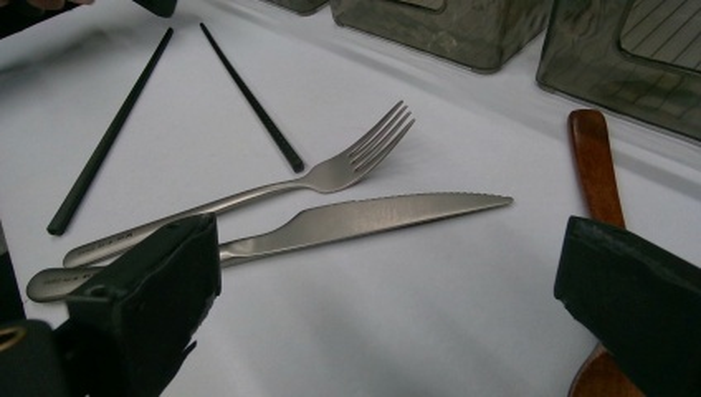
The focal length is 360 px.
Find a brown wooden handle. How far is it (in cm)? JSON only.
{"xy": [587, 128], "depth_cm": 17.0}
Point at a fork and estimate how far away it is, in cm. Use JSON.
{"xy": [334, 174], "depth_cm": 18.8}
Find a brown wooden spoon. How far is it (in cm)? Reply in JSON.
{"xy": [599, 381], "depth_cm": 11.2}
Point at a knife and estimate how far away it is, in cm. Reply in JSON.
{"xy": [349, 219], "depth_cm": 16.8}
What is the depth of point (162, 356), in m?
0.064
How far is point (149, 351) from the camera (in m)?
0.060
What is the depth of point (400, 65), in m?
0.240
